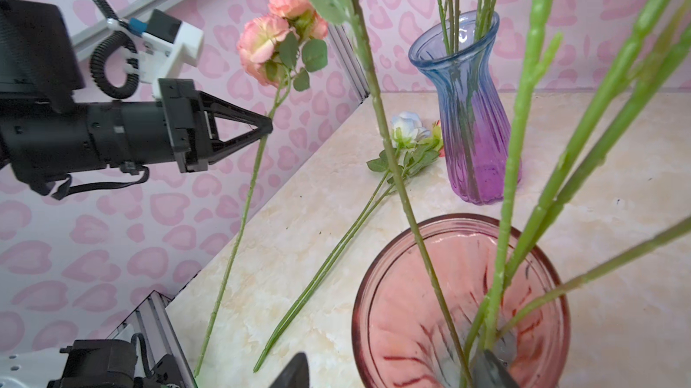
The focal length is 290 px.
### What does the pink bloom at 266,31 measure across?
around 4.1 centimetres

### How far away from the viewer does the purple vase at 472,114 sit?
around 35.3 centimetres

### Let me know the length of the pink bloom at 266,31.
around 6.4 centimetres

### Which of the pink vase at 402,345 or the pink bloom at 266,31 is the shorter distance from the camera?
the pink vase

